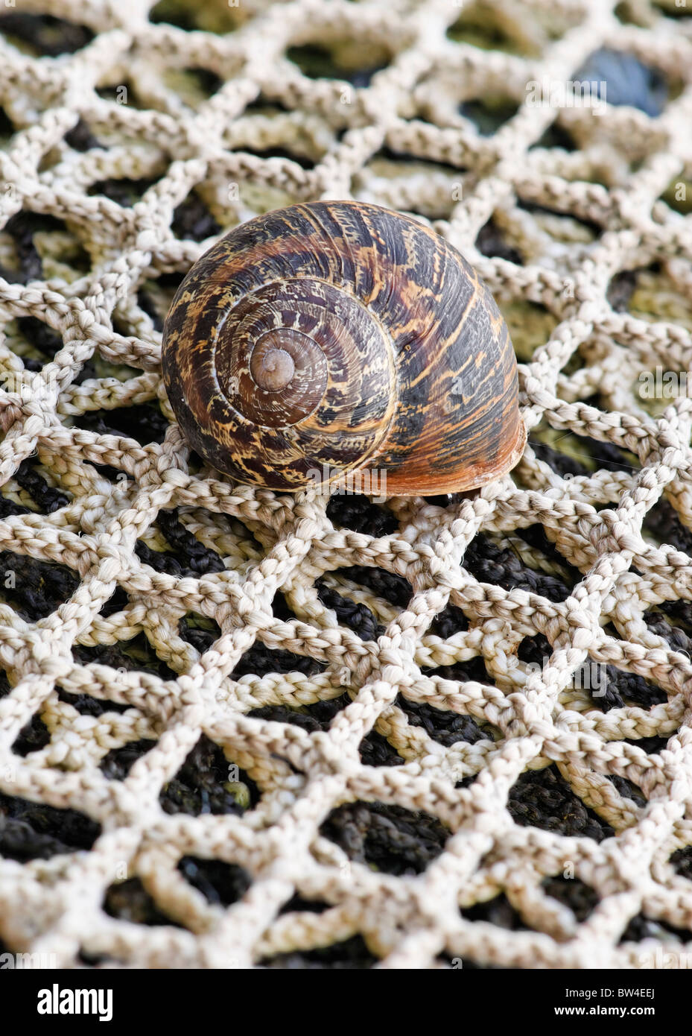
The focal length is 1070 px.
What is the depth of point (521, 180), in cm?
12.2
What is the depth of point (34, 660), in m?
0.093
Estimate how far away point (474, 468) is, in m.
0.097
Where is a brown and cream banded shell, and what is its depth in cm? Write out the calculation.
Location: (343, 356)
Edge pixels: (169, 313), (517, 400)
Size in pixels = √((517 - 169)² + (400 - 313)²) = 359 px
Actual size ≈ 3.1 cm
Distance = focal length · actual size / size in pixels = 1070 · 3.1 / 359 = 9.2 cm
